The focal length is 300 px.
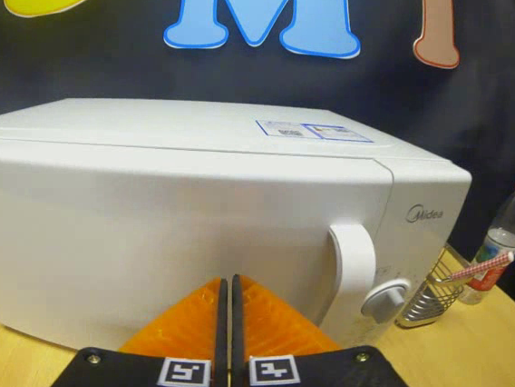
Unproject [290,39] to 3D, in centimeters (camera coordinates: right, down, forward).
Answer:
(6.2, -29.3, 43.5)

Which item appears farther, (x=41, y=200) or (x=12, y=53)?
(x=12, y=53)

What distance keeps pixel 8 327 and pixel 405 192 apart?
1.244 ft

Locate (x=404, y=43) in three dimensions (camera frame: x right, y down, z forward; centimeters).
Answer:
(28.6, -31.0, 44.1)

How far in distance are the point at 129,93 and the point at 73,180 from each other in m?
0.413

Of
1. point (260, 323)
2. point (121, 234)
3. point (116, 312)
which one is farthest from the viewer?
point (116, 312)

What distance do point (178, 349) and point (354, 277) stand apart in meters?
0.083

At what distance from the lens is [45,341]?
8.05 inches

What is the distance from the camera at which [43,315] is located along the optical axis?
16.1 cm

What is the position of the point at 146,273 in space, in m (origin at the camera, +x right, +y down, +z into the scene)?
(-0.057, 0.049, 0.143)

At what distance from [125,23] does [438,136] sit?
64.5 cm

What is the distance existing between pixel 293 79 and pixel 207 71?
14.8cm

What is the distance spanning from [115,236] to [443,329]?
39.0 centimetres

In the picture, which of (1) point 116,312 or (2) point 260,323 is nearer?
(2) point 260,323

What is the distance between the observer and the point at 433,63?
459mm

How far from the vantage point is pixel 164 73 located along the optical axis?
44.7cm

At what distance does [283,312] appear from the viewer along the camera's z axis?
11.6 cm

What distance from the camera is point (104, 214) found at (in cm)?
12.4

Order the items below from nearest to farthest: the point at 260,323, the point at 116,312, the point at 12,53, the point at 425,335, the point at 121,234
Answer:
1. the point at 260,323
2. the point at 121,234
3. the point at 116,312
4. the point at 425,335
5. the point at 12,53

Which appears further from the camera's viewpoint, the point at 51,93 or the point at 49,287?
the point at 51,93

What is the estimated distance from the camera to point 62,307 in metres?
0.155

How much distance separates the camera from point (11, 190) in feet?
0.371

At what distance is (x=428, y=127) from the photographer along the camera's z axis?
51.1 cm
